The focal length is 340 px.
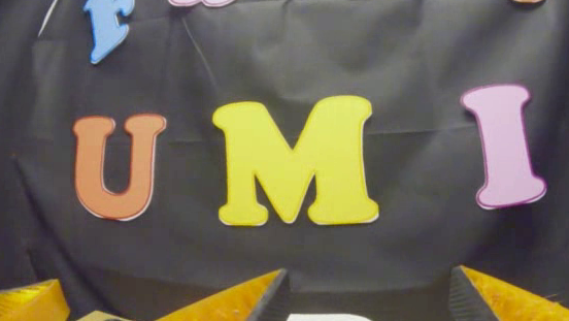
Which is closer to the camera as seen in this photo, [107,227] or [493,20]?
[493,20]

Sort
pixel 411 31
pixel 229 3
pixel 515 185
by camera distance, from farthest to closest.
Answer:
pixel 229 3 > pixel 411 31 > pixel 515 185

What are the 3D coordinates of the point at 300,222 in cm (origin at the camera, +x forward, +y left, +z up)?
(68.7, -3.0, -14.8)

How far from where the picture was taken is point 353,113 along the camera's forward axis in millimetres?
664

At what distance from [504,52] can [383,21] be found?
29.3 cm

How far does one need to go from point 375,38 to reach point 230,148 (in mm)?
425

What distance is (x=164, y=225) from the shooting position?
0.747 m

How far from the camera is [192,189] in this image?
0.739 m

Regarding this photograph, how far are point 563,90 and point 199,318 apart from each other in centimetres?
80.0

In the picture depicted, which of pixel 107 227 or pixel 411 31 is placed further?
pixel 107 227

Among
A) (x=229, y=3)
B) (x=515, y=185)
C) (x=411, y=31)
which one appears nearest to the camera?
(x=515, y=185)

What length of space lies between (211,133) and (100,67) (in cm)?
46.9

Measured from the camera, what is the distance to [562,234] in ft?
1.739

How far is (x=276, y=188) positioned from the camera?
69.7cm

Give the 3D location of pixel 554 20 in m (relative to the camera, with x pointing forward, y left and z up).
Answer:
(0.512, -0.619, 0.379)

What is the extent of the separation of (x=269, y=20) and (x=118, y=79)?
1.518 ft

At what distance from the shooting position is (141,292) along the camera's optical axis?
0.752 meters

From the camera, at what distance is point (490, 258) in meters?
0.578

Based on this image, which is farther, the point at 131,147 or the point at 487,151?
the point at 131,147

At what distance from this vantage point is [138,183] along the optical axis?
0.769 metres

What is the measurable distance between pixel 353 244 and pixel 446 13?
24.78 inches

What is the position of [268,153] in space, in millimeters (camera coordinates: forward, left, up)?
(703, 35, 17)

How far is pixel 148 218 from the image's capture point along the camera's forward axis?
0.756 metres
